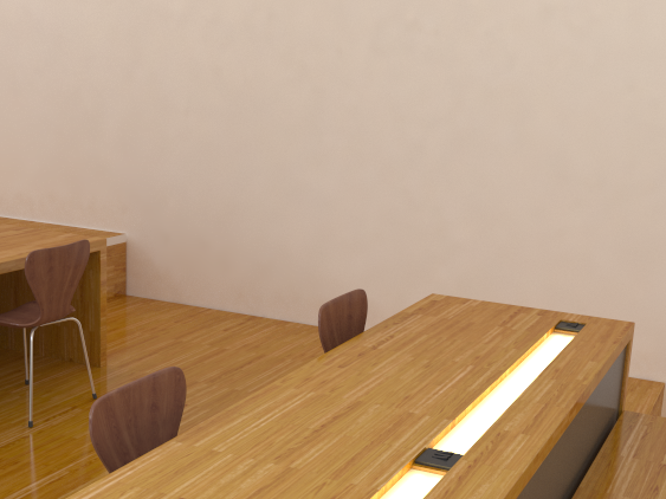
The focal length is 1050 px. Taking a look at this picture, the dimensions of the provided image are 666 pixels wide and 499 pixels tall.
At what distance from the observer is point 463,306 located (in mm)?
3815

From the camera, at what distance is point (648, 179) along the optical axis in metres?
4.99

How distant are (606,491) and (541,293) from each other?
236cm

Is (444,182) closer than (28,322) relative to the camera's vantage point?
No

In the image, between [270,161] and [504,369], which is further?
[270,161]

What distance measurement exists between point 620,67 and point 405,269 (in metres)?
1.48

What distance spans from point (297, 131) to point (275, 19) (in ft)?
1.97

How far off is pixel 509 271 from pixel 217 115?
185 cm

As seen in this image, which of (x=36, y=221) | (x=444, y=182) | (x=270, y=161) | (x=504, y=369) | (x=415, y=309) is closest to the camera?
(x=504, y=369)

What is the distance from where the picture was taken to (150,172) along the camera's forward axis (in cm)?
614

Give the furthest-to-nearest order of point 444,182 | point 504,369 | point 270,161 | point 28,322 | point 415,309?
point 270,161 → point 444,182 → point 28,322 → point 415,309 → point 504,369

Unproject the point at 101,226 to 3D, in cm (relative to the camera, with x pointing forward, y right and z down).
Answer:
(634, -140, -14)

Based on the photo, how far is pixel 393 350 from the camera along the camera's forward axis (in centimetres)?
319

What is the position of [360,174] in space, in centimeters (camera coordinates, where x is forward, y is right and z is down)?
(560, 14, -40)

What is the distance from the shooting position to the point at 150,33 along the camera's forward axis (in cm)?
600

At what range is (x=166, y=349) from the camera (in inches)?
205

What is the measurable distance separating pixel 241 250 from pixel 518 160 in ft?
5.48

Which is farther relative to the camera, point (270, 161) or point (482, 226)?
point (270, 161)

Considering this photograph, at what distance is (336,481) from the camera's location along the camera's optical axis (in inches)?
85.6

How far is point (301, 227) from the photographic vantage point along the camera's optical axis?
579 centimetres

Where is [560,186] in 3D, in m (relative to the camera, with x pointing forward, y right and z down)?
(5.17, 1.11, -0.31)

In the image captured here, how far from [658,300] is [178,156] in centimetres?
276

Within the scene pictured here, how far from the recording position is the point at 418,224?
550cm
